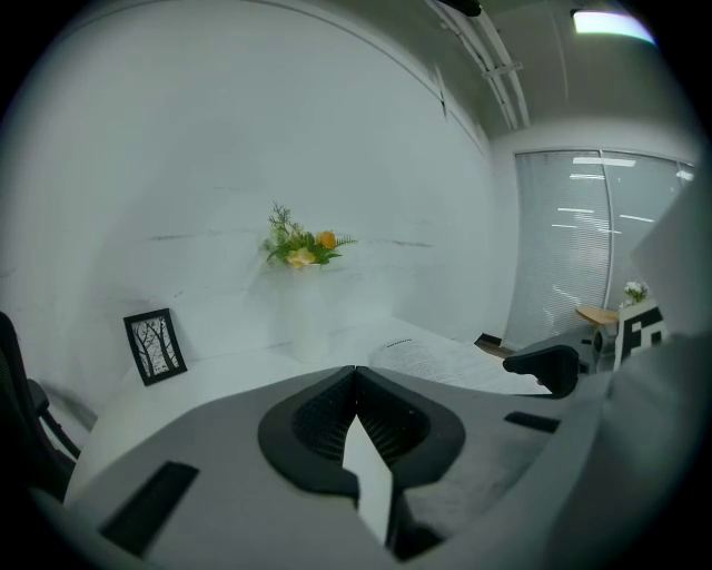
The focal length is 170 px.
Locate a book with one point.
(434, 359)
